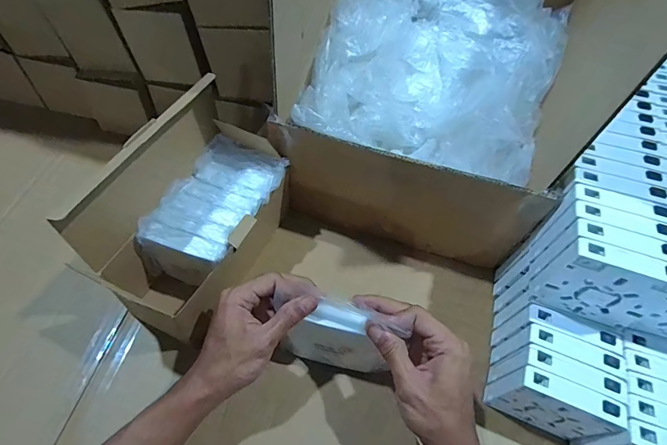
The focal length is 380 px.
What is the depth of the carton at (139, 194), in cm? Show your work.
Endpoints: (106, 286), (266, 139)
Physical span ≈ 23.3 cm
Span in pixels = √((266 − 106)² + (286 − 139)²) = 217 px
Depth = focal length × physical span / span in pixels = 380 × 23.3 / 217 = 40.8 cm
